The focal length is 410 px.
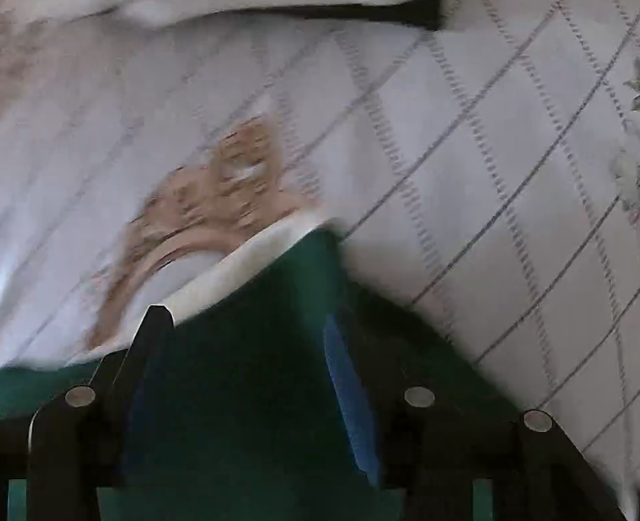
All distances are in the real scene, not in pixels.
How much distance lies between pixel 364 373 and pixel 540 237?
0.116 m

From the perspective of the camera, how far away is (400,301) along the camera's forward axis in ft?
0.562

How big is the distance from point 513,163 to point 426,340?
8.3cm

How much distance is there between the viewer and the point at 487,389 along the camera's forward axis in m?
0.162

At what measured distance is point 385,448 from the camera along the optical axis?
73mm

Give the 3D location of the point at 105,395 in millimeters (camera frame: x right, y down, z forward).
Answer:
(-43, 30, 74)

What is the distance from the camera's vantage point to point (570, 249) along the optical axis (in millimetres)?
158

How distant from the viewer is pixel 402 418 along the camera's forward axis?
78 mm

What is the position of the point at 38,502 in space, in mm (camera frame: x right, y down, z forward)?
(-41, 41, 45)

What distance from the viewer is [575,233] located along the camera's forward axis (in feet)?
0.518

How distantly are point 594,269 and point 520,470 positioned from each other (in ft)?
0.431

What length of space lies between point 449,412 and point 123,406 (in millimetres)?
66

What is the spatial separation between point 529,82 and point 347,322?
0.141m

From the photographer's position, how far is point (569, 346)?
0.520 feet

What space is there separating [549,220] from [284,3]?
16.5 cm

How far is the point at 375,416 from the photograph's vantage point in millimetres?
78

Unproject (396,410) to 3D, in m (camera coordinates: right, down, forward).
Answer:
(0.016, 0.030, 0.079)

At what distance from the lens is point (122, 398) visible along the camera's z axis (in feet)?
0.246
